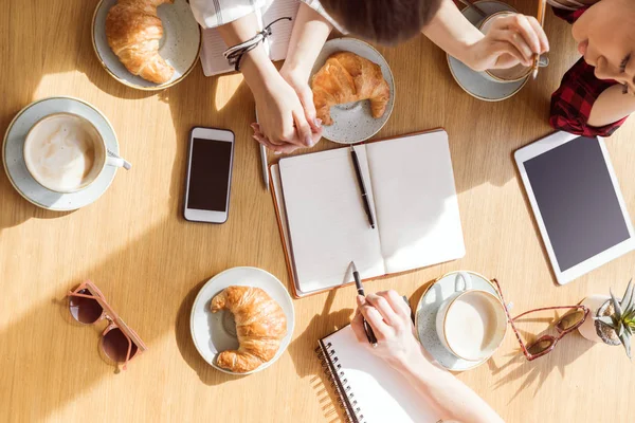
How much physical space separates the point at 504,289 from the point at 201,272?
671 mm

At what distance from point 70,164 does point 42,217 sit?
0.45 ft

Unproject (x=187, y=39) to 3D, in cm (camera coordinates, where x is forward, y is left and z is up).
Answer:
(109, 25, 33)

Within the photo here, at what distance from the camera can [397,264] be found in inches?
47.2

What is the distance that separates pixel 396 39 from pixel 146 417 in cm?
88

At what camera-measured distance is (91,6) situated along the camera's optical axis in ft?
3.49

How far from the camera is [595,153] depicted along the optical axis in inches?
50.6

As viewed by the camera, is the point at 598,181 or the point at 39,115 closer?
the point at 39,115

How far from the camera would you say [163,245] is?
43.8 inches

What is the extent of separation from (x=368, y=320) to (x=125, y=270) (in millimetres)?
491

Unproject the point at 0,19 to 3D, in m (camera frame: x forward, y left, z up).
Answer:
(1.04, 0.59, 0.36)

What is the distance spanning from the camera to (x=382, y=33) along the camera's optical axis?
0.62 metres

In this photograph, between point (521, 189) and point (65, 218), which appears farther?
point (521, 189)

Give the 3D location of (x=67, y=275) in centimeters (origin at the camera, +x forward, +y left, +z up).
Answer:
(108, 48, -12)

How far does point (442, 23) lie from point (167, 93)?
561 millimetres

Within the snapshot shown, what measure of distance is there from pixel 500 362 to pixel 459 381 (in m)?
0.12

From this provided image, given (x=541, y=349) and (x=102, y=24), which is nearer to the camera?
(x=102, y=24)

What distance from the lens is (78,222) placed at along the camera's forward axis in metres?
1.08

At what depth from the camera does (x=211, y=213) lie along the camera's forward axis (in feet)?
3.67

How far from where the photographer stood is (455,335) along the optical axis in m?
1.18

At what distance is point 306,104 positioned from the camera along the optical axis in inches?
41.7
